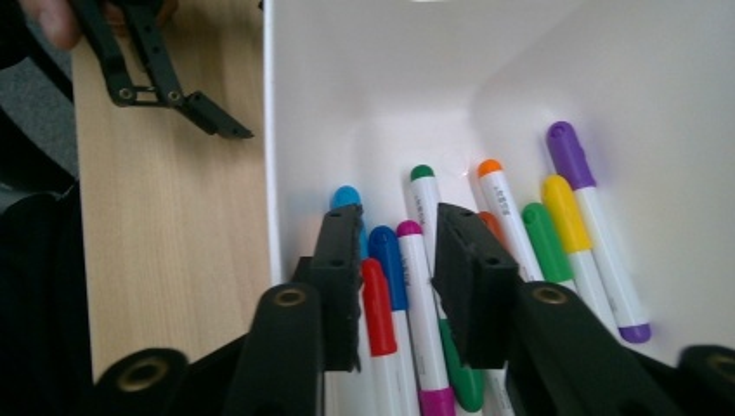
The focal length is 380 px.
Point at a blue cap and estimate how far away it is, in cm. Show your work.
Position in the image: (383, 247)
Edge pixels: (380, 226), (394, 309)
Size in the image = √((394 − 380)² + (309 − 226)²) = 84 px
Real size ≈ 4.6 cm
Distance from the camera = focal length × real size / size in the image = 380 × 4.6 / 84 = 20.8 cm
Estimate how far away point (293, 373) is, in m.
0.052
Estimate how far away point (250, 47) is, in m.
0.264
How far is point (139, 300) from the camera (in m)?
0.213
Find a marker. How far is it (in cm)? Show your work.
Position in the image: (565, 149)
Edge pixels: (555, 123), (641, 343)
Size in the image = √((641 − 555)² + (343 − 123)²) = 236 px
Real size ≈ 13.0 cm
Distance from the camera = focal length × real size / size in the image = 380 × 13.0 / 236 = 20.9 cm
